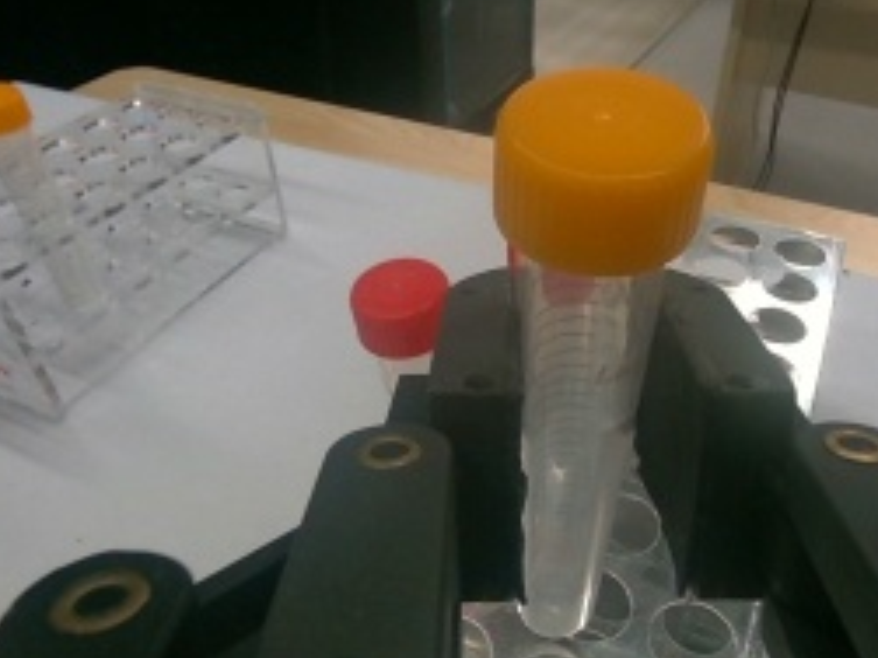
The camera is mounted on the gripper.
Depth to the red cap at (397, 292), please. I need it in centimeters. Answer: 15.6 centimeters
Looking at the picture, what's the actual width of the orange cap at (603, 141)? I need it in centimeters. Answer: 1.8 centimeters
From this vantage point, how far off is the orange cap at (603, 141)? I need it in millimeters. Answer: 64 millimeters
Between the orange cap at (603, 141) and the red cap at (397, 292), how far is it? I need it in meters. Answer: 0.098 meters
